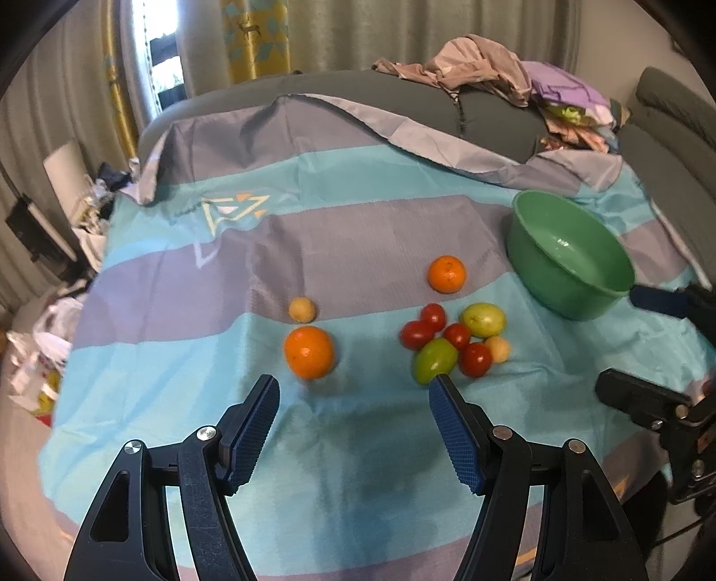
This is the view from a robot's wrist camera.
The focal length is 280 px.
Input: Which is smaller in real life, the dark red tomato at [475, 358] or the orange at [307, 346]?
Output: The dark red tomato
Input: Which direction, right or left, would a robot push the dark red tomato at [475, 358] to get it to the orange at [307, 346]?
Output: Left
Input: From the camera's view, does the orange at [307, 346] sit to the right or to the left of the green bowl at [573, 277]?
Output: Left
